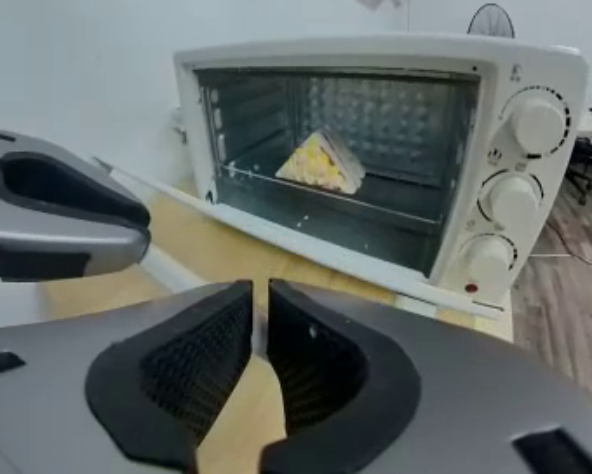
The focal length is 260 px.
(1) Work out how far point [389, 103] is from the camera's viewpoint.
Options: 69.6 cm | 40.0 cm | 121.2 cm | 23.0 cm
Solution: 40.0 cm
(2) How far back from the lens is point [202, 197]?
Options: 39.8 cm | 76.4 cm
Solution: 39.8 cm
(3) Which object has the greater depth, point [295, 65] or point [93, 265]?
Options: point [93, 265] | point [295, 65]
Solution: point [295, 65]
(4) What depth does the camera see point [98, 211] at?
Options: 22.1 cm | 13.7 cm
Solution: 13.7 cm
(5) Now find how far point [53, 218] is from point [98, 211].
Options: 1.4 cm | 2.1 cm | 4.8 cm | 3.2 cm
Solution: 4.8 cm
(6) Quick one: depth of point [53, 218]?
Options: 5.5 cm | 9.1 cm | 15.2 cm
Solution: 9.1 cm
